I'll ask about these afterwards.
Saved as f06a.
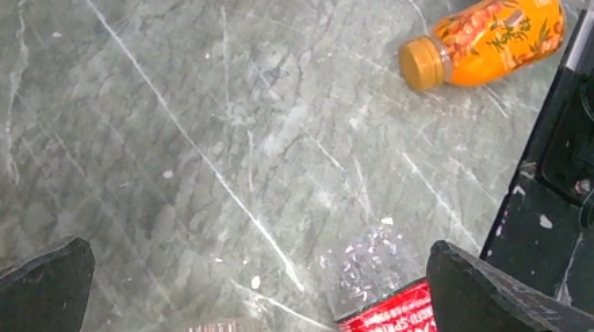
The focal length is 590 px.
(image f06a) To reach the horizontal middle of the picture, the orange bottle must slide left.
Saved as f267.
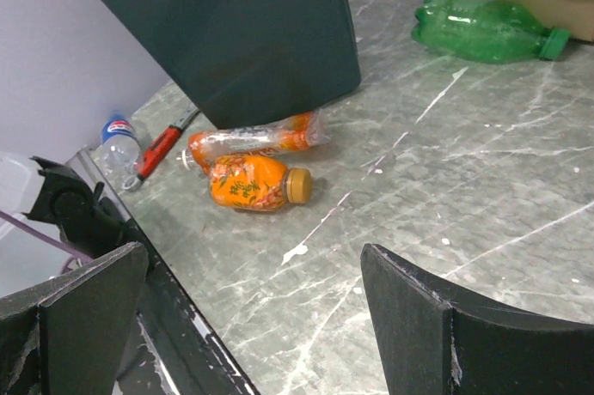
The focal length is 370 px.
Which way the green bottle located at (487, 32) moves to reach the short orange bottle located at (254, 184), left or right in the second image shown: left.
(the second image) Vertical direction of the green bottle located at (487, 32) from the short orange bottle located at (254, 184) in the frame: up
